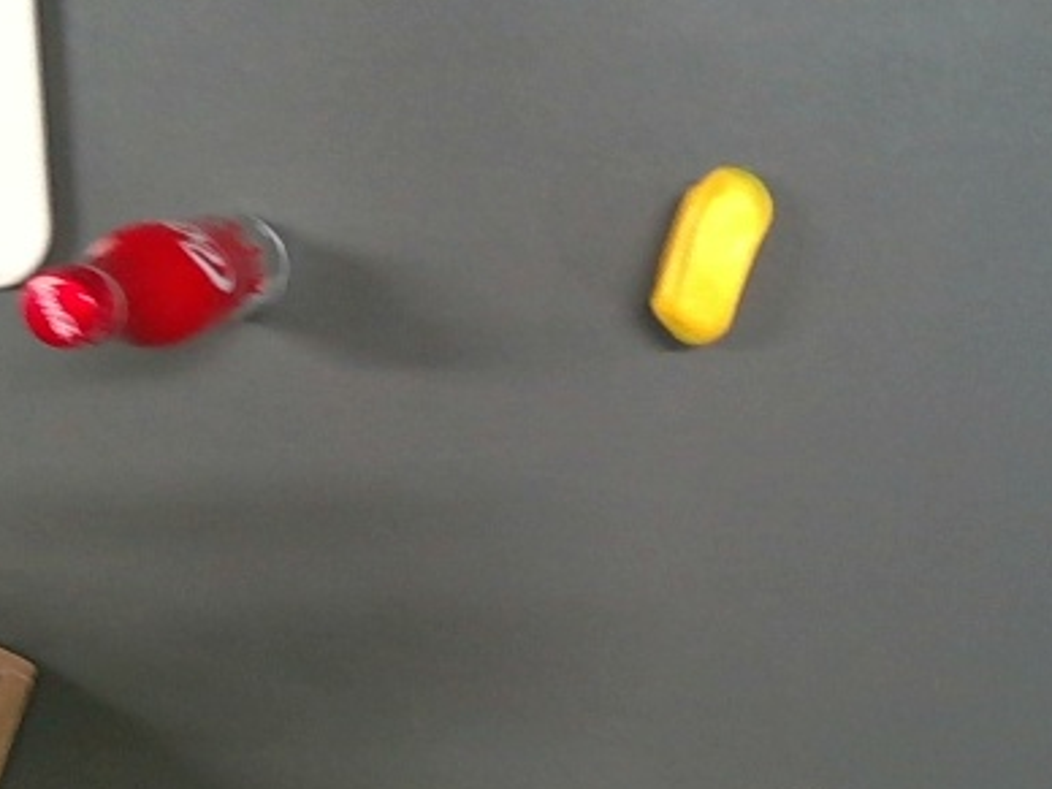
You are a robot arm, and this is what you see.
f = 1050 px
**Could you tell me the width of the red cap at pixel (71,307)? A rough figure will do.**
0.03 m

